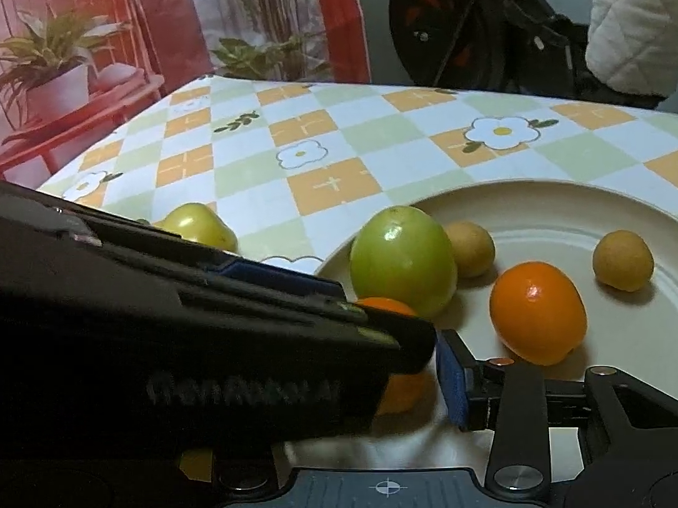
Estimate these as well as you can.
### Suppose I rotate this shot 90° counterclockwise to make it portrait. Will the yellow round fruit at pixel (620, 262) sit lower or higher in the frame than the green fruit at pixel (402, 258)?
higher

### If the arm was aimed at the green fruit at pixel (402, 258) but stopped at the yellow round fruit at pixel (620, 262), on which side of its target did it miss, left or right?
right

